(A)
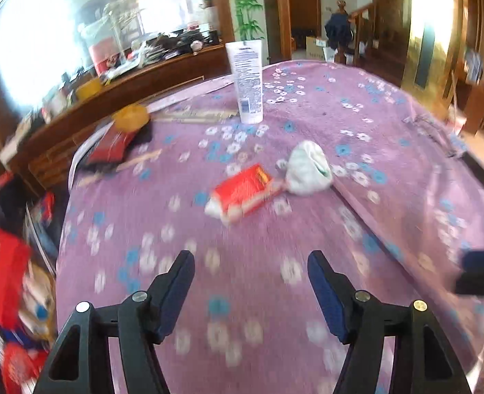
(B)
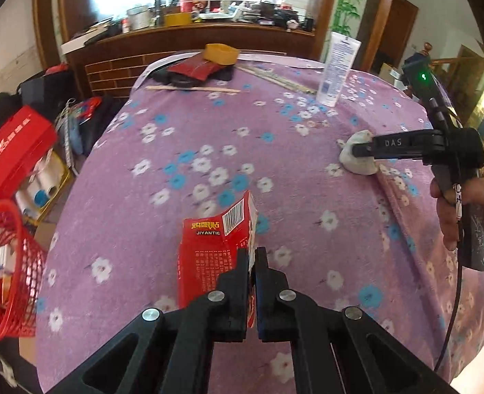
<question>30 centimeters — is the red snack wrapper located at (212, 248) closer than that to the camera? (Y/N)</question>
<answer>Y</answer>
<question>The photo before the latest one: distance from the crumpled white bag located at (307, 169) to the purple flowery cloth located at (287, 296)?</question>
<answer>14.3 centimeters</answer>
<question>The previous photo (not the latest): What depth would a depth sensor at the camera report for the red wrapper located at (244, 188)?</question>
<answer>Roughly 25.6 centimeters.</answer>
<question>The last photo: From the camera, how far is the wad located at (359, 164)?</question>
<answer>The depth is 25.7 centimeters.</answer>
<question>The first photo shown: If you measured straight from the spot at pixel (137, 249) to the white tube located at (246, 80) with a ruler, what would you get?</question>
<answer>31.5 centimeters</answer>
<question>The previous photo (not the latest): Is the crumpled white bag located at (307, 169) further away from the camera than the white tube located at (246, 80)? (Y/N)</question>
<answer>N</answer>
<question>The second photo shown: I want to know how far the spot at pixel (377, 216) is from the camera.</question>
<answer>It's about 22.9 centimeters away.</answer>
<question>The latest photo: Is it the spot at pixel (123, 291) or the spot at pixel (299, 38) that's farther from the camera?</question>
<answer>Farther: the spot at pixel (299, 38)</answer>
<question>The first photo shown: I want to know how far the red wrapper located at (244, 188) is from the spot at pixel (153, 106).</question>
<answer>It's about 40.2 centimeters.</answer>
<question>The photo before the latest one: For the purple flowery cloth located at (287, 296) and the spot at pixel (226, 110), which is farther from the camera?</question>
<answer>I think the spot at pixel (226, 110).</answer>
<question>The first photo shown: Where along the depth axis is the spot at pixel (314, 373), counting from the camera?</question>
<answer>Its depth is about 13.1 centimeters.</answer>
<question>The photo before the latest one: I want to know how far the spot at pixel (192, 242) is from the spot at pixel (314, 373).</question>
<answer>The distance is about 19.3 centimeters.</answer>
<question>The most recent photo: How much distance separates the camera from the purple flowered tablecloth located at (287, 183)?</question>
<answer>Roughly 25.1 centimeters from the viewpoint.</answer>
